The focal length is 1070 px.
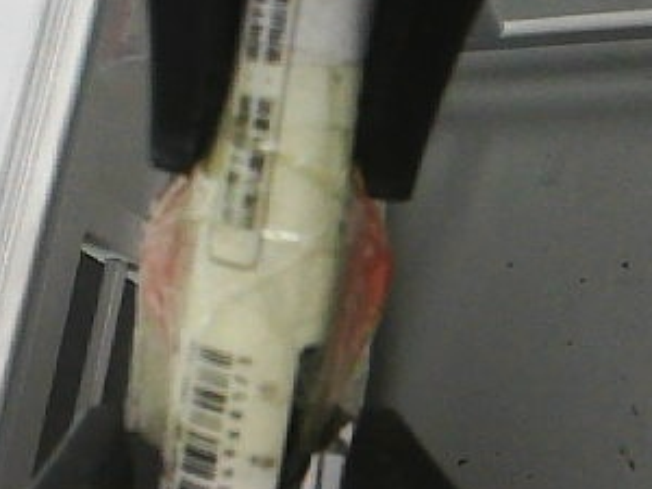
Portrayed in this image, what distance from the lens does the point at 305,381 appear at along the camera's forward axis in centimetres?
10.8

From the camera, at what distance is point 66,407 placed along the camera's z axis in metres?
0.435

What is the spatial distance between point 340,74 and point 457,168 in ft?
3.703

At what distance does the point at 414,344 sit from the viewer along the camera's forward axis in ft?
3.828

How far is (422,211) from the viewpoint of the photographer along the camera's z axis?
1216 millimetres

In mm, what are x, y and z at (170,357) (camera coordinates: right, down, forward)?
(-16, 12, 111)

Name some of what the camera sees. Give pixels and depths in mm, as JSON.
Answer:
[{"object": "speckled grey floor", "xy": [629, 355], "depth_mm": 1089}]

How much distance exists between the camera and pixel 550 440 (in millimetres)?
1085

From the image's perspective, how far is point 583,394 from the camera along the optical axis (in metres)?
1.090

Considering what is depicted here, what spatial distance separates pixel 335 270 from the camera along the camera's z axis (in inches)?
4.21

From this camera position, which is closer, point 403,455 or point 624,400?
point 403,455

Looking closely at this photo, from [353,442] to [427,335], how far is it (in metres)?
1.066

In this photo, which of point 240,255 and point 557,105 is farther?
point 557,105

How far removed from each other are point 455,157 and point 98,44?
2.861 feet

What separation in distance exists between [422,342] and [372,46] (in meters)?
1.074

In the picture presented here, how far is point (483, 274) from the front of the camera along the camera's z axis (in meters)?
1.166

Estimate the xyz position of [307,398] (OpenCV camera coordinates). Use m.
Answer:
(-0.002, 0.015, 0.109)
